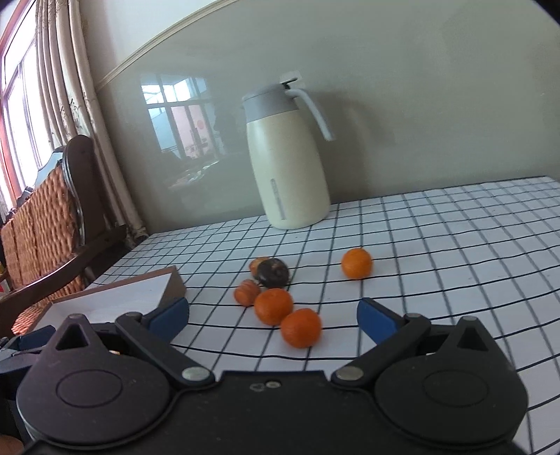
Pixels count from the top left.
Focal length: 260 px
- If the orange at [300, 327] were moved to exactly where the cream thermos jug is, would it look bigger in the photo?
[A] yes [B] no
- [B] no
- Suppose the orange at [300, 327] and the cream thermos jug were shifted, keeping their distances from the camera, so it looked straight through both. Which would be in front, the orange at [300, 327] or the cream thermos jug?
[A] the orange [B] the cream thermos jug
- [A] the orange
